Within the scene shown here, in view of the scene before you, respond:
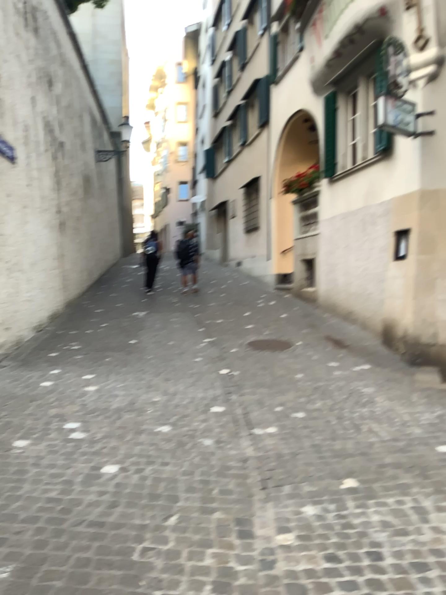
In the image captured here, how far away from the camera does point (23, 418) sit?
4.00m

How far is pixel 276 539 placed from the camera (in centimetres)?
244

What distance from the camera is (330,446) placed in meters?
3.70

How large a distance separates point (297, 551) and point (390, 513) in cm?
65

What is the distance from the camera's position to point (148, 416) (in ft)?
14.2

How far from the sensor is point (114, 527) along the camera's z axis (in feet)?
8.14

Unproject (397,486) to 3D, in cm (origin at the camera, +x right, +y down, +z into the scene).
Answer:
(108, 120, 302)

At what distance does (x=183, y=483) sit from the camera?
119 inches

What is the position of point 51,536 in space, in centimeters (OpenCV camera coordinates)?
(-82, 118, 236)

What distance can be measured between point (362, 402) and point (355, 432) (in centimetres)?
92

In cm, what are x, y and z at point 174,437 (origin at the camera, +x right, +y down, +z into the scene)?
(-37, 114, 385)

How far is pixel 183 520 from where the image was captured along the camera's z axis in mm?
2586

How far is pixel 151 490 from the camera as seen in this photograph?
2.90 metres

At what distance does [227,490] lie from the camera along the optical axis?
2.96 metres
